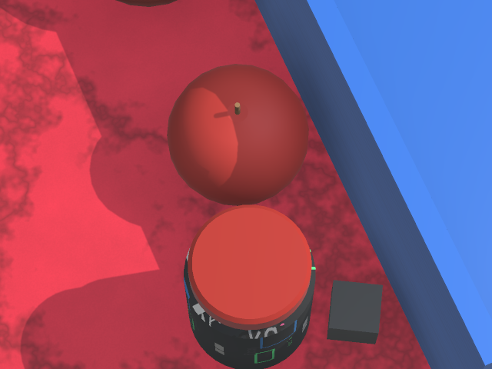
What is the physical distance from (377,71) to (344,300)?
13.3 cm

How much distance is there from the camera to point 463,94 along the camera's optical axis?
0.899 m

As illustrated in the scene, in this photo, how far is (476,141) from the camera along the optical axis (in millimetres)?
891

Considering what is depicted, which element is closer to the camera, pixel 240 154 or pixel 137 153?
pixel 240 154

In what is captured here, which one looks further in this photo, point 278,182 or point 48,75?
point 48,75

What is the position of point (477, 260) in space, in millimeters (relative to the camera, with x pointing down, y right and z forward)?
(38, 117, 871)

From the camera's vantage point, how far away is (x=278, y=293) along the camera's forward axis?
2.526 ft

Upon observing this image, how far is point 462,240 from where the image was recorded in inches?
34.42

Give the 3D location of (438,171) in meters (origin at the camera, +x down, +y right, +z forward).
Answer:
(-0.007, 0.099, 0.886)

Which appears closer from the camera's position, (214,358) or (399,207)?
(399,207)

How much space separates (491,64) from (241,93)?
0.151m

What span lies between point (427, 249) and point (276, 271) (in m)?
0.069

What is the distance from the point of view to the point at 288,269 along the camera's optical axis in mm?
773

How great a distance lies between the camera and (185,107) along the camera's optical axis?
84.0cm

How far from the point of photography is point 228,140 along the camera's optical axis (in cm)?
82.7

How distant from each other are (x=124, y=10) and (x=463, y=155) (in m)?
0.196

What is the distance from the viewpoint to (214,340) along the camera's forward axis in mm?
811

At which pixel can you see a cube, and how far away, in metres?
[354, 312], 0.841 metres
